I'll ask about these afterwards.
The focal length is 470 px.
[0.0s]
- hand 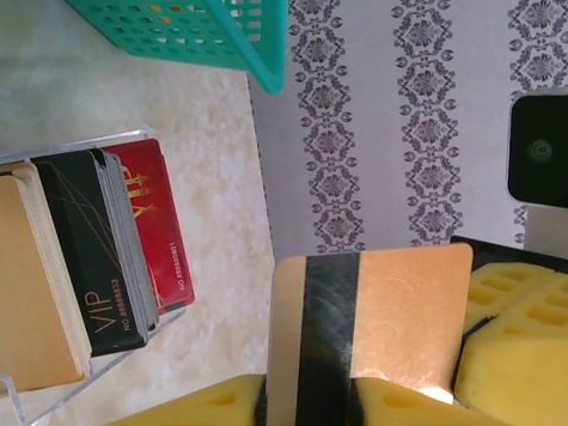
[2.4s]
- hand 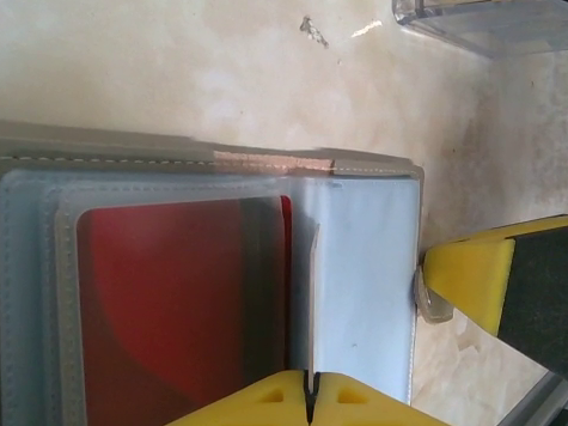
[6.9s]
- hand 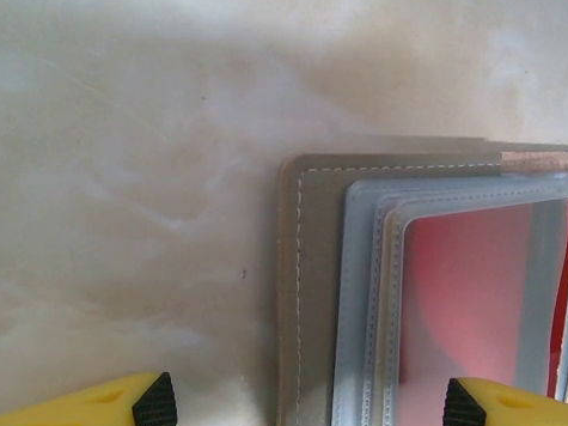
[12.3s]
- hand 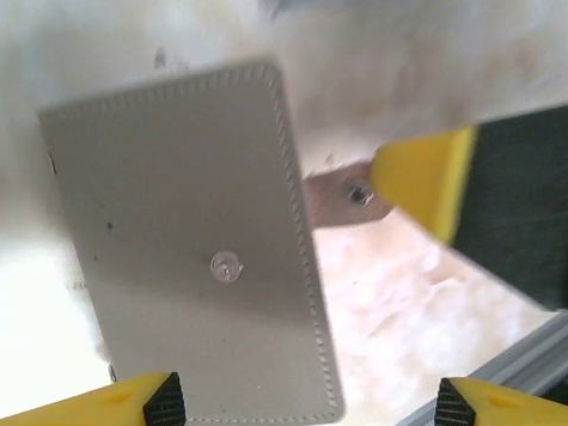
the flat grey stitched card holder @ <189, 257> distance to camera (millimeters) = 140
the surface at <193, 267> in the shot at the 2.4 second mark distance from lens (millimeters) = 109
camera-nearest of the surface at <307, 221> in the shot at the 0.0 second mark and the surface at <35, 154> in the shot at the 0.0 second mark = surface at <35, 154> in the shot at the 0.0 second mark
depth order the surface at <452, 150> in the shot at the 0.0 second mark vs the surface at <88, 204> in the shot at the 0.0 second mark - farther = surface at <452, 150> in the shot at the 0.0 second mark
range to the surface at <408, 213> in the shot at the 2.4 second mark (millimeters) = 175
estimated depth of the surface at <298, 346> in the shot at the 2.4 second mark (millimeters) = 135
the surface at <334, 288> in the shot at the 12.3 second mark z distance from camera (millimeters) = 219
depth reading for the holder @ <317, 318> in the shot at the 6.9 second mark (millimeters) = 101
